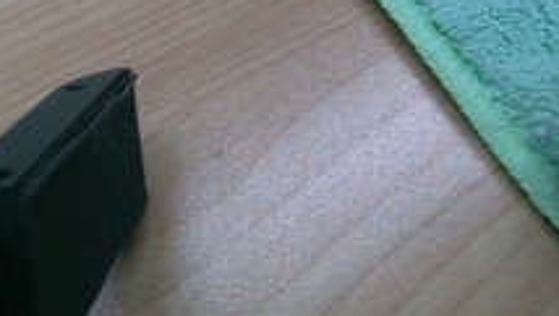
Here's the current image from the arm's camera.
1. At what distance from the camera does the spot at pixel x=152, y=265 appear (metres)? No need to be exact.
Roughly 0.10 metres from the viewpoint.
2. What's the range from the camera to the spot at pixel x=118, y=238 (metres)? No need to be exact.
About 0.08 metres.
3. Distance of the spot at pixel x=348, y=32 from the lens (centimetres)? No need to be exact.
Estimated at 12 centimetres.
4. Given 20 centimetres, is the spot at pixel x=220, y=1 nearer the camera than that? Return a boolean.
True
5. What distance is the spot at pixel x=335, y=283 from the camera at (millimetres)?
Somewhere near 98 millimetres.
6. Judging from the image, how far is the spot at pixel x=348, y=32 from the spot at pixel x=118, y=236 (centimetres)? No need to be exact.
They're about 6 centimetres apart.
